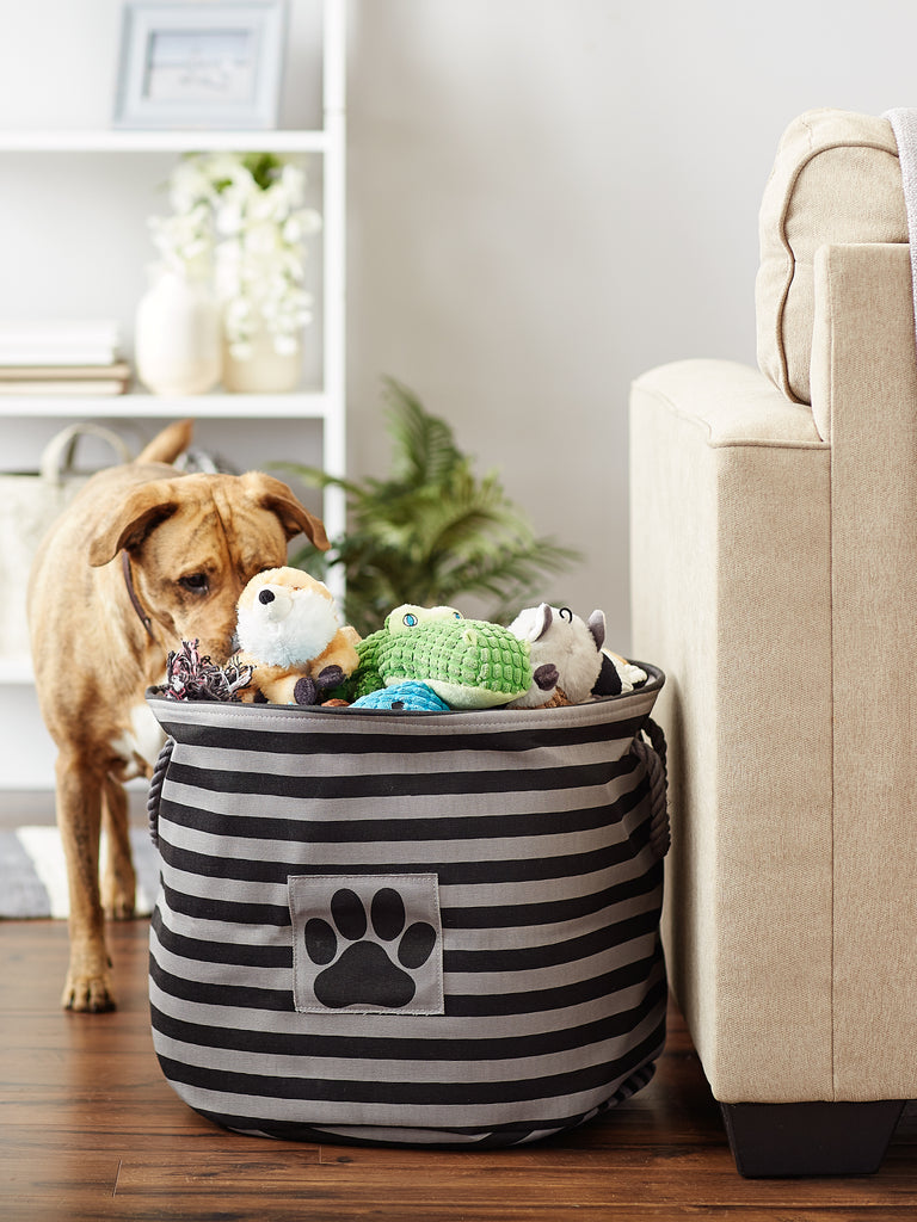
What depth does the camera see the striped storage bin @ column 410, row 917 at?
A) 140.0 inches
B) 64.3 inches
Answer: B) 64.3 inches
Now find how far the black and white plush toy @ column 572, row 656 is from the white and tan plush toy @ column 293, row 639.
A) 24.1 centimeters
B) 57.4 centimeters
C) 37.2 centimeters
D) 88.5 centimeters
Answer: A) 24.1 centimeters
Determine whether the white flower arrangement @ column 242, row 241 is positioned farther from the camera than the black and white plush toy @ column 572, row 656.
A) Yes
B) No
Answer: A) Yes
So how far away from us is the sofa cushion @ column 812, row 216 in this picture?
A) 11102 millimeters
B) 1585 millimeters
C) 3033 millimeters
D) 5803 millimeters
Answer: B) 1585 millimeters
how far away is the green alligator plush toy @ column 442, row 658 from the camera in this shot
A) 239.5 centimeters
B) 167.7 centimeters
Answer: B) 167.7 centimeters
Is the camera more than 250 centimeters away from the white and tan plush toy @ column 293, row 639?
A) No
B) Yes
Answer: A) No
